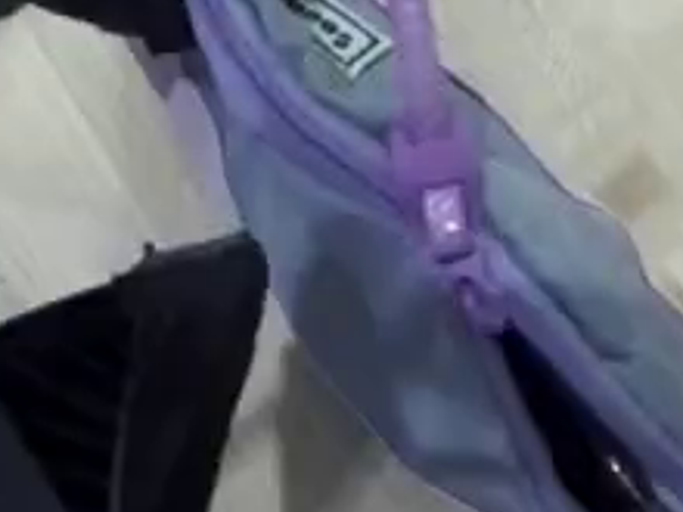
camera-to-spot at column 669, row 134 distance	33 centimeters.
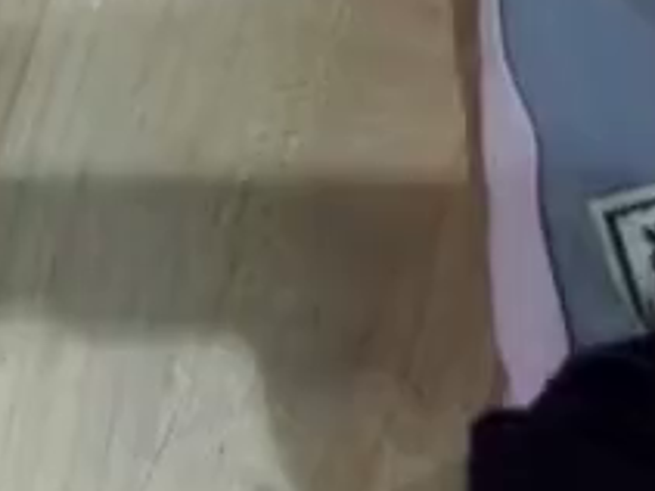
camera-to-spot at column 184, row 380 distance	24 centimeters.
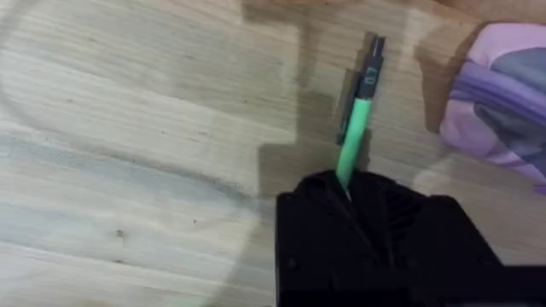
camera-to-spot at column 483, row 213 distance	23 centimeters.
